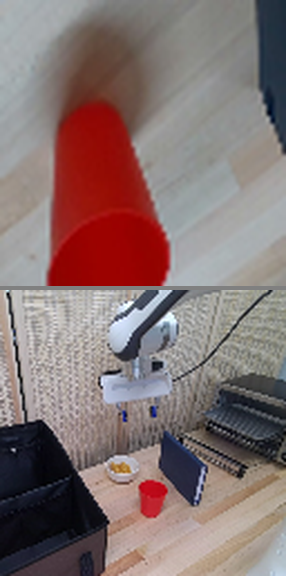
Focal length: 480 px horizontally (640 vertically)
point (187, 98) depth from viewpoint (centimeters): 33.3
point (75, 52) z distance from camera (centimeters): 29.1
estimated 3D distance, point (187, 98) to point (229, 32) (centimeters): 4.4
